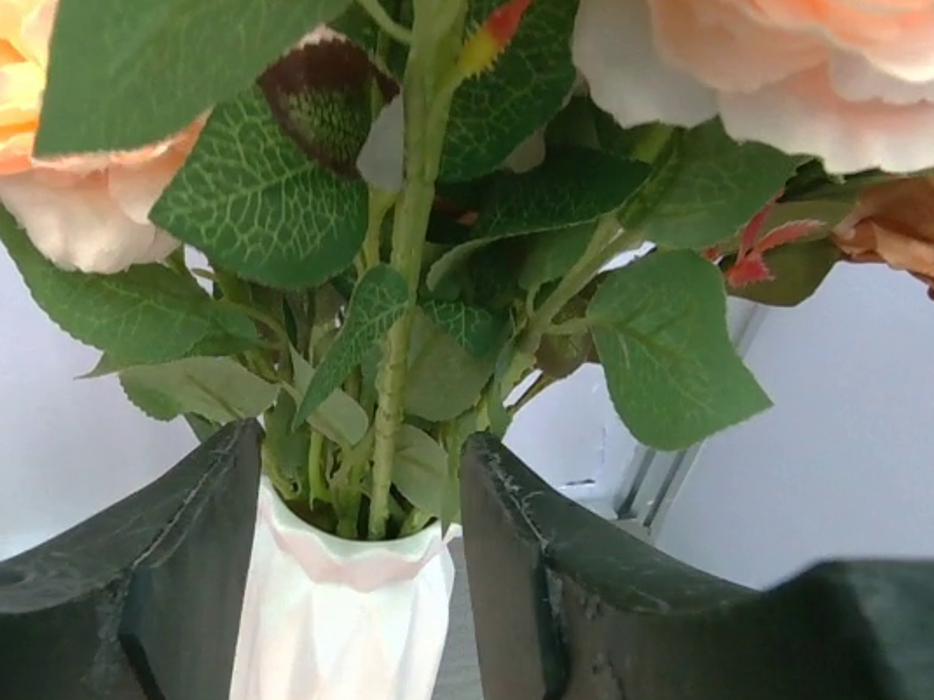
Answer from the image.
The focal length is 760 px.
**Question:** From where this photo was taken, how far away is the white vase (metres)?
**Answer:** 0.233 m

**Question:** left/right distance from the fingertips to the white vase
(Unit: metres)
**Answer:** left: 0.006 m

